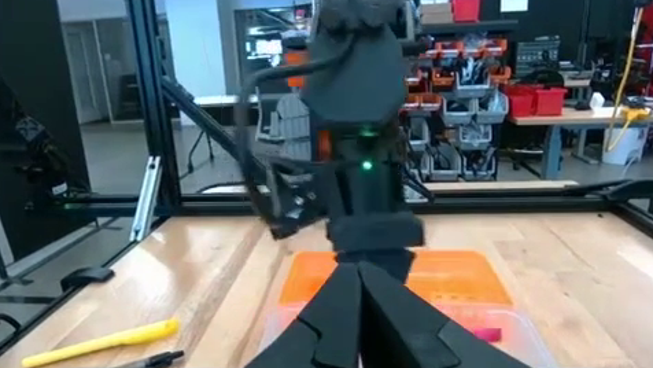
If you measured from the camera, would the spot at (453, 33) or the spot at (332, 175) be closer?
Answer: spot at (332, 175)
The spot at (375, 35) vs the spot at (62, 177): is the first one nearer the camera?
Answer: yes
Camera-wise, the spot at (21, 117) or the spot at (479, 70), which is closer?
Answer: spot at (21, 117)
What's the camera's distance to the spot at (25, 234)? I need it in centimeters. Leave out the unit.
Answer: 253
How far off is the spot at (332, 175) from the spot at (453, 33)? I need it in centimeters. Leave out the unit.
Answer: 207
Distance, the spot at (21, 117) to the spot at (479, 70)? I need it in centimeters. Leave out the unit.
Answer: 195
